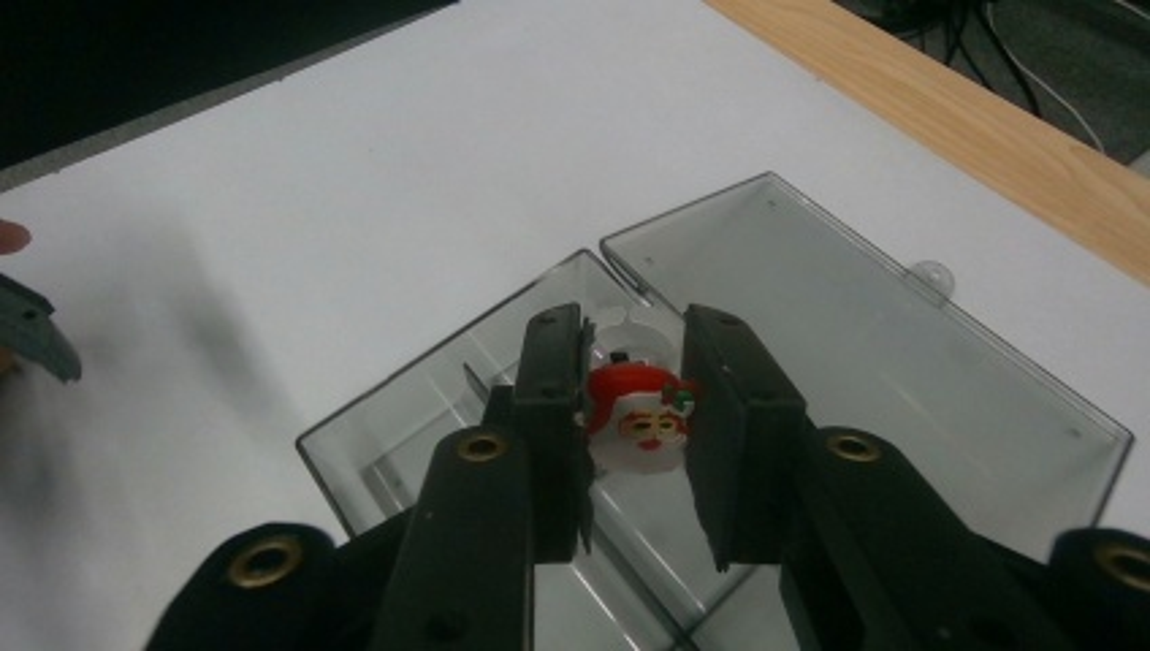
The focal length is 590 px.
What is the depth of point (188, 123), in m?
0.332
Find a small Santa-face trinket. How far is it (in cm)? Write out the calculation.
Position in the image: (641, 400)
Endpoints: (636, 470), (643, 364)
Apparent span = sqrt((643 - 636)^2 + (470 - 364)^2) = 106 px
True span: about 1.7 cm
Depth = focal length * true span / apparent span = 590 * 1.7 / 106 = 9.5 cm
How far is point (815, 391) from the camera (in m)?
0.242
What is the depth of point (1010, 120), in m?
0.349
